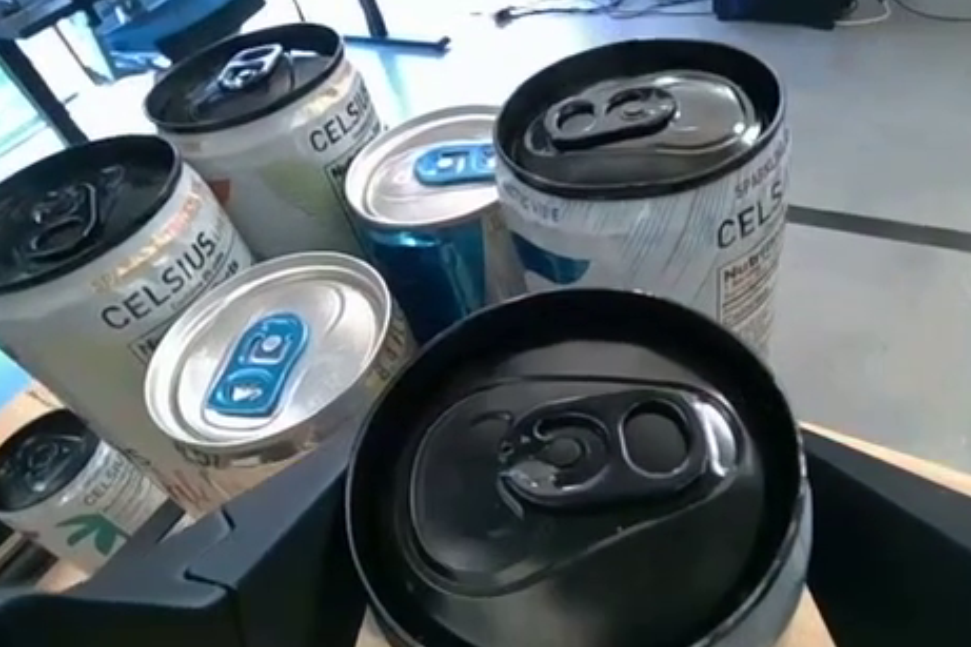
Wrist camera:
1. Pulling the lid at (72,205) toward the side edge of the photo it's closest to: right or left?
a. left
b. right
a.
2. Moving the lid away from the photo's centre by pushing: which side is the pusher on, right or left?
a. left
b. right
b.
